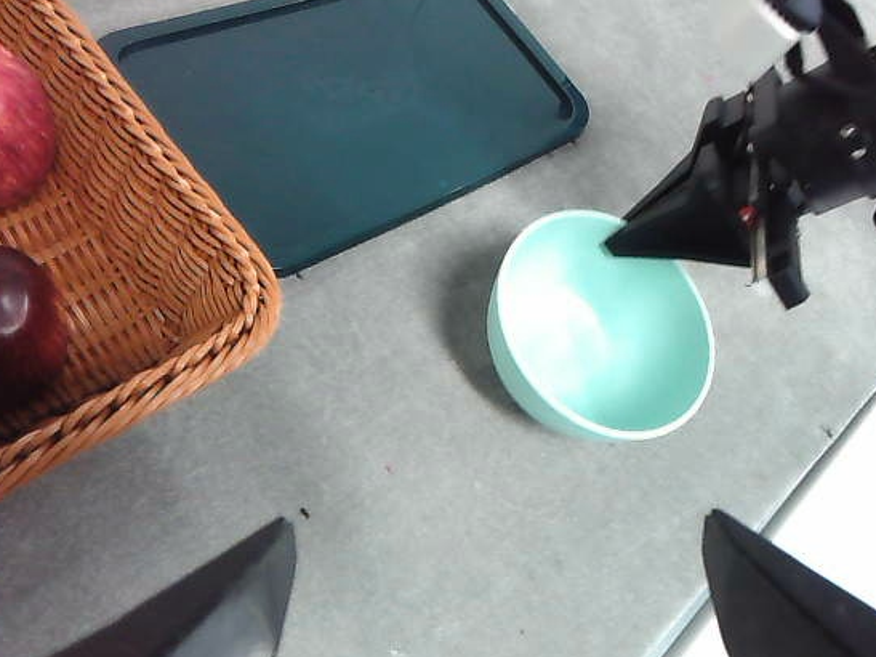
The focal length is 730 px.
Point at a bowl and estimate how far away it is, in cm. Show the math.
Position in the image: (594, 335)
Opposite edges: (488, 303), (714, 351)
Span in the image = sqrt((714 - 488)**2 + (351 - 303)**2) = 231 px
Real span ~ 12.0 cm
Distance = focal length * real span / span in the image = 730 * 12.0 / 231 = 37.9 cm
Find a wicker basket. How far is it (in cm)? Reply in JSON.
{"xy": [154, 247], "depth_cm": 31.9}
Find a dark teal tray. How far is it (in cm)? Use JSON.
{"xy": [346, 103], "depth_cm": 42.8}
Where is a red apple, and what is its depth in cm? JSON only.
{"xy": [2, 135], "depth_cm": 28.0}
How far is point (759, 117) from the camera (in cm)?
33.1
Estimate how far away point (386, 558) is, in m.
0.330
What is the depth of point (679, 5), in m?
0.600
